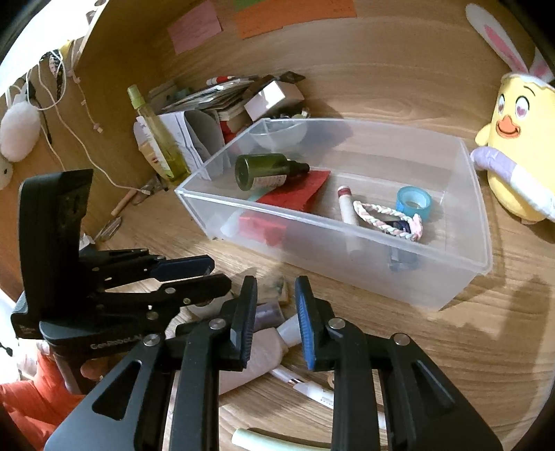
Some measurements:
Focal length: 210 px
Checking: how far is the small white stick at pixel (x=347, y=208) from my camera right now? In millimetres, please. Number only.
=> 197
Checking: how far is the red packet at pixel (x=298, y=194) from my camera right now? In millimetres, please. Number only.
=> 229
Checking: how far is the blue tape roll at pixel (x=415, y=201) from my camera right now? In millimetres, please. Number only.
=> 185
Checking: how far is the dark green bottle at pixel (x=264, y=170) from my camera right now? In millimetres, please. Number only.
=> 223
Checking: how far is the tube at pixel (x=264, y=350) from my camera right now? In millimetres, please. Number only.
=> 129
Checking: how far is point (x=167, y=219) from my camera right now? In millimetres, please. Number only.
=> 315
